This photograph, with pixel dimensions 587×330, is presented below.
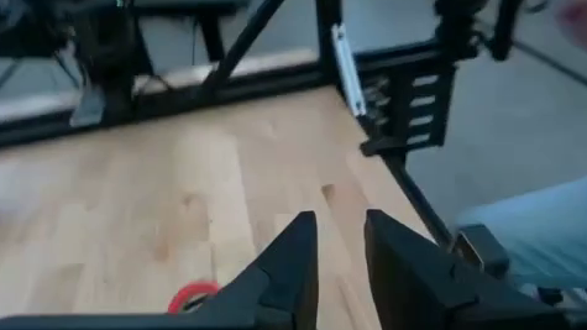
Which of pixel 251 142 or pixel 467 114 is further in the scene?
pixel 467 114

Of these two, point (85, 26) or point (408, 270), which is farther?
point (85, 26)

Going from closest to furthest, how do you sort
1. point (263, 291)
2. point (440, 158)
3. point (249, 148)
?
1. point (263, 291)
2. point (249, 148)
3. point (440, 158)

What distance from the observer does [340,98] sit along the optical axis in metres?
0.663

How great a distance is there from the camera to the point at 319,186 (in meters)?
0.502

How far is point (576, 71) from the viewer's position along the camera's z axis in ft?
7.673

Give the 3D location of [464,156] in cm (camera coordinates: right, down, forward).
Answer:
(78.9, -4.1, 183.3)

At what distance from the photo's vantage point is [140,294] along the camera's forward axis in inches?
15.93

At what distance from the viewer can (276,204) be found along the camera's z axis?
19.05 inches

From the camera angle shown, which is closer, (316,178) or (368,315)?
(368,315)

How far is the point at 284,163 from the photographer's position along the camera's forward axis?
542 millimetres

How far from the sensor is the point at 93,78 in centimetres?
62.7

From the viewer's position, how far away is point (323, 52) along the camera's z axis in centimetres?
66.5

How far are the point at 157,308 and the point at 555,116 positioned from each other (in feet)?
7.225

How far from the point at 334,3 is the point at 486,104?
1823 millimetres

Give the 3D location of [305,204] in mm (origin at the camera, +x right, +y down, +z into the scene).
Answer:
(15, 47, 479)

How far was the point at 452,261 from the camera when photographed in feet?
0.243

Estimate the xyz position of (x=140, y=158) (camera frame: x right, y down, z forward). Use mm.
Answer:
(-223, -9, 587)

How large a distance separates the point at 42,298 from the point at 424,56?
0.662 metres

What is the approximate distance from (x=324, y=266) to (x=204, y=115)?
1.189ft

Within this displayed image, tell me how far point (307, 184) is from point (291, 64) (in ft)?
1.048

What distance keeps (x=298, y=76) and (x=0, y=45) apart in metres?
0.429

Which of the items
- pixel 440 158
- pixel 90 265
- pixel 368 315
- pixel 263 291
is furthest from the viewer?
pixel 440 158
